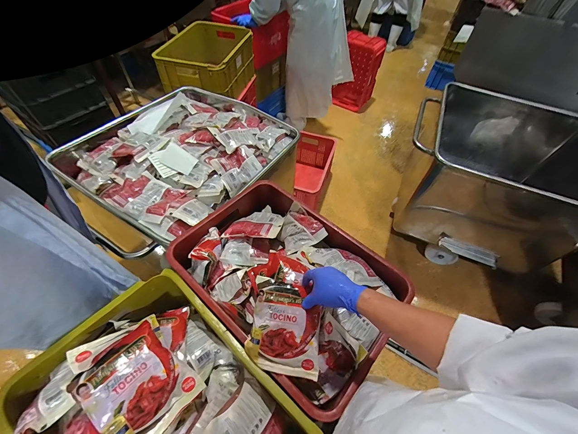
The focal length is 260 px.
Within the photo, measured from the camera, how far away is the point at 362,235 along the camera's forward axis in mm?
1474

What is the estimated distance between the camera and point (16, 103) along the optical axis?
113.5 cm

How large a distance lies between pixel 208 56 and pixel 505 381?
1.750 meters

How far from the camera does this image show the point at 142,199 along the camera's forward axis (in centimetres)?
76.2

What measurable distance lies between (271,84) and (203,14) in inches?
24.29

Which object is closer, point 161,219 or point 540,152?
point 161,219

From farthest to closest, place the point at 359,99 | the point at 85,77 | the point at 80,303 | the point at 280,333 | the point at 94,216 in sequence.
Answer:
the point at 359,99 → the point at 85,77 → the point at 94,216 → the point at 80,303 → the point at 280,333

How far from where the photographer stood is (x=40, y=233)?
0.478 metres

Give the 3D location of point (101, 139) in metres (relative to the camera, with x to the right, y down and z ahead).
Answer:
(-0.723, -0.297, 1.015)

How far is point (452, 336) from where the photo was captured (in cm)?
33.1

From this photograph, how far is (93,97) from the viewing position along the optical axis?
4.300ft

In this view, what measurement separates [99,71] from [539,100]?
77.27 inches

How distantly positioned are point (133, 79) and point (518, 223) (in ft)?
8.746

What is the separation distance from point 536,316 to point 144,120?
1793 millimetres

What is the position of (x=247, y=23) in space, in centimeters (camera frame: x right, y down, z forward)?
(-23.0, -108.3, 147.6)

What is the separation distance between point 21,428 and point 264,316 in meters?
0.422

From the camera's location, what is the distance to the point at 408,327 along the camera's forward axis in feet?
1.187

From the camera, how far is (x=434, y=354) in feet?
1.104

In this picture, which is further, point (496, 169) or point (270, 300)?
point (496, 169)

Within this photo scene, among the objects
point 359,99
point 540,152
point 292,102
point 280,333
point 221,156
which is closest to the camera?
point 280,333

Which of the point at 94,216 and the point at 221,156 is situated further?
the point at 94,216

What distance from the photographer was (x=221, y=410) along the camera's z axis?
0.476 meters

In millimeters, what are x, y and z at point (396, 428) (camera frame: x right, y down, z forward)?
(84, 164, 204)
